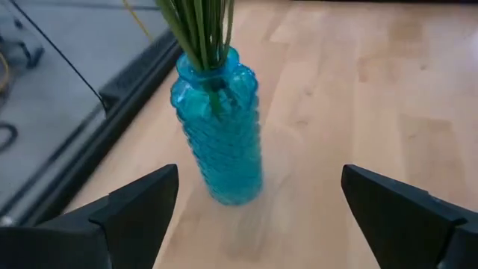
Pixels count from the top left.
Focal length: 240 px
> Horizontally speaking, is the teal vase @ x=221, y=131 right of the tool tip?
no
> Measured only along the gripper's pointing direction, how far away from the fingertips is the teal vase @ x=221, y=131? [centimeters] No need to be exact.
4
